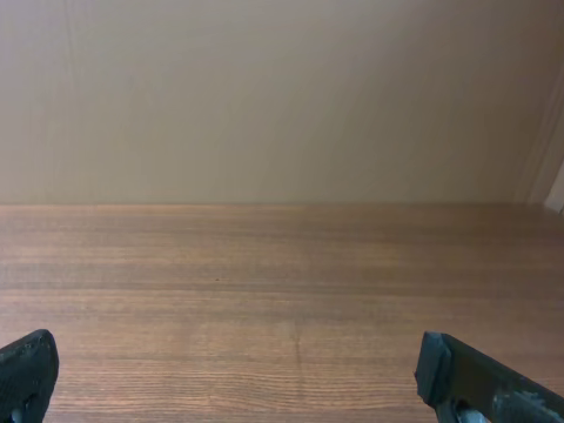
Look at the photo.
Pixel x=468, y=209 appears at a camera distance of 65.0 centimeters.
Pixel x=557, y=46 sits 58.4 centimeters from the camera.
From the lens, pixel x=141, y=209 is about 58.5 centimeters away.
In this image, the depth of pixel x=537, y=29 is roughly 57.0 centimeters.
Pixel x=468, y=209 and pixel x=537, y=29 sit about 27.1 centimeters from each other.
